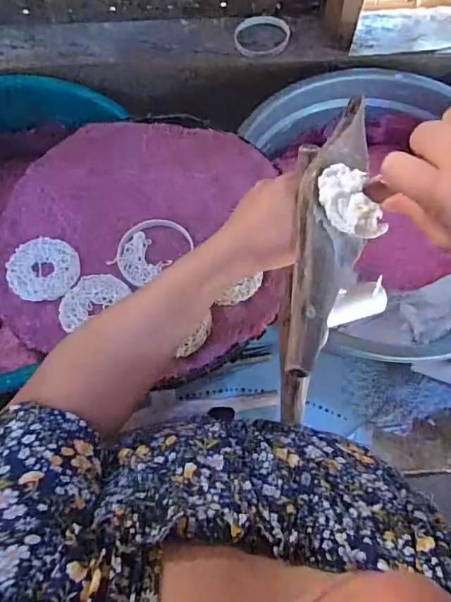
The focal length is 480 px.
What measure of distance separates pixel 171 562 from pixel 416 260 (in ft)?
1.816

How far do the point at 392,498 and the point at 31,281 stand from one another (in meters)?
0.434

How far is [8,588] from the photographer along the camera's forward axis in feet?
0.703

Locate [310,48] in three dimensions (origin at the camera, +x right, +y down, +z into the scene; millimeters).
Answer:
(138, -409, 774)

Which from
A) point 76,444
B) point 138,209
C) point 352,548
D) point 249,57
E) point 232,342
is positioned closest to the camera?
point 352,548

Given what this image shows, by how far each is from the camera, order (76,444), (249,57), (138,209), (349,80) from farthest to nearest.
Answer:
1. (249,57)
2. (349,80)
3. (138,209)
4. (76,444)

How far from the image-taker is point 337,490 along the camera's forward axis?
0.313m

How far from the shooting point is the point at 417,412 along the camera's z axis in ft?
2.184

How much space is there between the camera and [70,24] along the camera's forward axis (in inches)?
31.59

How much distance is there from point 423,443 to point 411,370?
0.333ft

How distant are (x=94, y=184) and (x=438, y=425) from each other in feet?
1.844

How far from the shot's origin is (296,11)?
31.59 inches

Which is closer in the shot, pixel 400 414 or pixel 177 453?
pixel 177 453

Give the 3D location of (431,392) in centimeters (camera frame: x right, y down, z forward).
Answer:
(29.2, 13.0, 67.7)

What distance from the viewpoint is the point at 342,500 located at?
306 millimetres

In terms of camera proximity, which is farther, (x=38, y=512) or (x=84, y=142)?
(x=84, y=142)

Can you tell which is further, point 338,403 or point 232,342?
point 338,403

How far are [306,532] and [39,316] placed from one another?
1.279 ft

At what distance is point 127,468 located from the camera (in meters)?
0.327

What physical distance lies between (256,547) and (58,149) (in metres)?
0.537

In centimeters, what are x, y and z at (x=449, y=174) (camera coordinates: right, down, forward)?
(11.5, -6.5, 24.4)

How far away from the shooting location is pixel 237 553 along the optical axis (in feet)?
0.867

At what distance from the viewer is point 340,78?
0.670m
